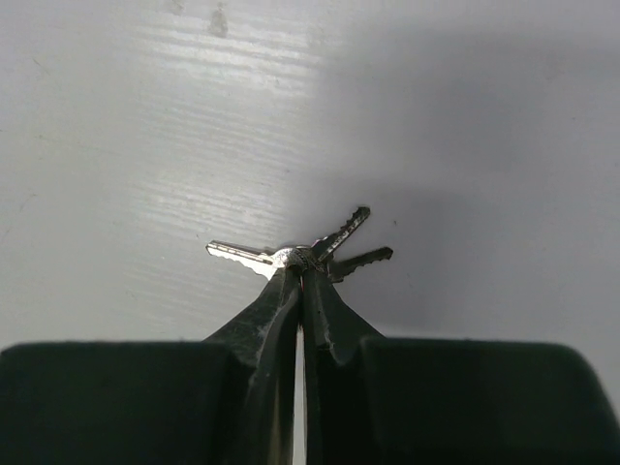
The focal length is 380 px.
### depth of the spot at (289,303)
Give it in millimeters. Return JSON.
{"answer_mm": 102}

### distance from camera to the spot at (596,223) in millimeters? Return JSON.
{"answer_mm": 139}

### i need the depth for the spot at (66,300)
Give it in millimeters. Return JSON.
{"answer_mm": 175}

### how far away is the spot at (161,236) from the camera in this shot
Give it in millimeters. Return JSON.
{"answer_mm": 158}

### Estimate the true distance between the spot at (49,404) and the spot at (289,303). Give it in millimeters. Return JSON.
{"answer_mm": 75}

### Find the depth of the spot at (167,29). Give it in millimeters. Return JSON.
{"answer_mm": 131}

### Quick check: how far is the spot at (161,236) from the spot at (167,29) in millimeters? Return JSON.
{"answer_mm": 79}

